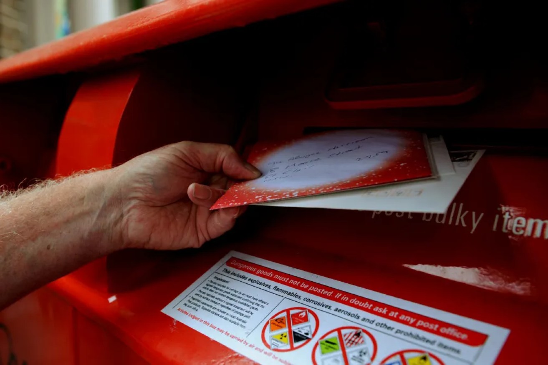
Q1. From point <95, 141>, how far is point <385, 235>?
[A] 29.0 cm
[B] 44.8 cm
A1. [A] 29.0 cm

Q2. Compute the depth of the white envelope located at <403, 192> in camera coordinates.
[A] 6.5 cm
[B] 13.7 cm
[C] 28.5 cm
[D] 3.1 cm
A2. [C] 28.5 cm

Q3. What's the depth to point <95, 141>?
[A] 26.0 cm
[B] 43.0 cm
[C] 70.9 cm
[D] 116.9 cm
A3. [B] 43.0 cm

Q4. Check which of point <251, 78> and the red greeting card is farther from the camera.
[A] point <251, 78>
[B] the red greeting card
A4. [A] point <251, 78>

Q5. What is the depth value of point <431, 262>?
[A] 33.4 cm
[B] 56.6 cm
A5. [A] 33.4 cm

Q6. What is the depth value of point <385, 235>?
[A] 17.0 cm
[B] 36.6 cm
[C] 7.9 cm
[D] 3.7 cm
A6. [B] 36.6 cm

